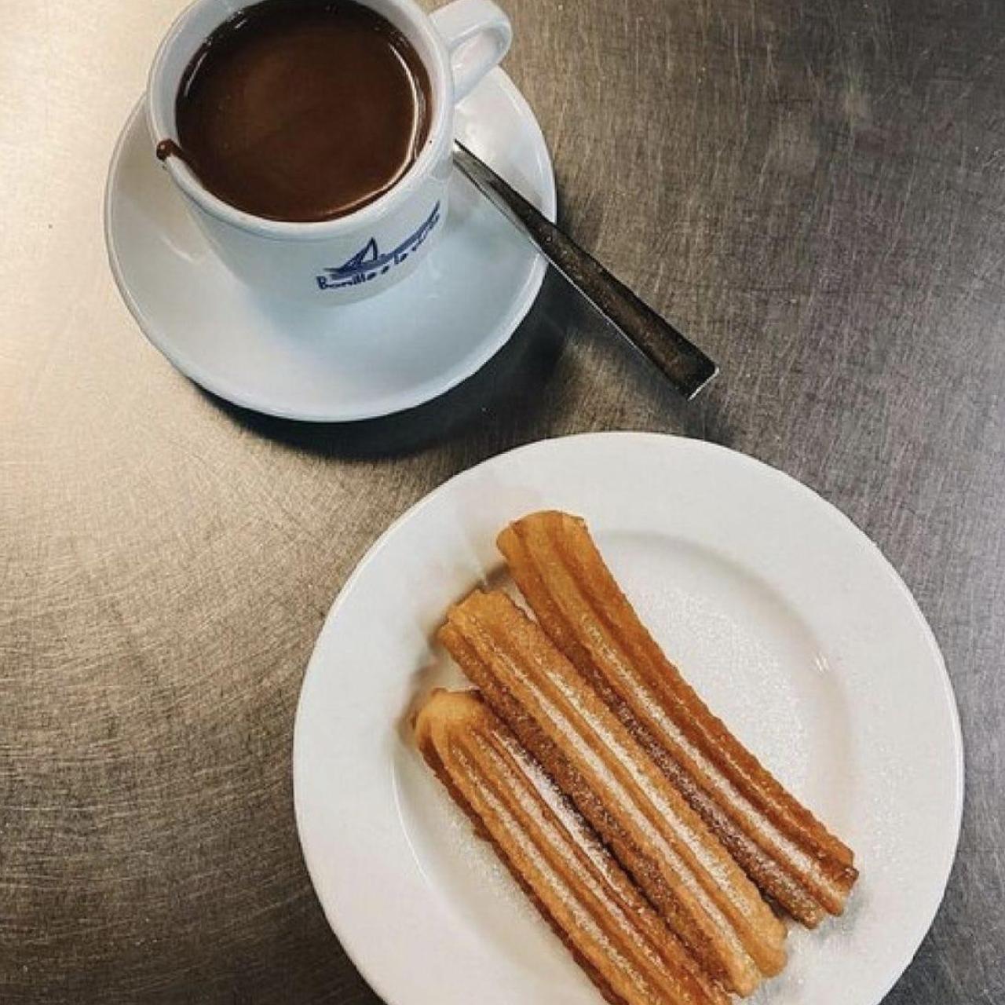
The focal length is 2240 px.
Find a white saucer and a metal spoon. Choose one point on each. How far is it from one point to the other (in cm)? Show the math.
White saucer: pixel (352, 334), depth ≈ 69.4 cm
Metal spoon: pixel (596, 283), depth ≈ 70.6 cm
Gap across the image ≈ 7.8 cm
Depth gap = 70.6 − 69.4 = 1.2 cm
Straight-line distance = √(gap across the image² + depth gap²) = √(7.8² + 1.2²) = 7.9 cm
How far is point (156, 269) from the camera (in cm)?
68.9
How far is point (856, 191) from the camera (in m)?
0.77
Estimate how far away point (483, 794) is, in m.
0.69
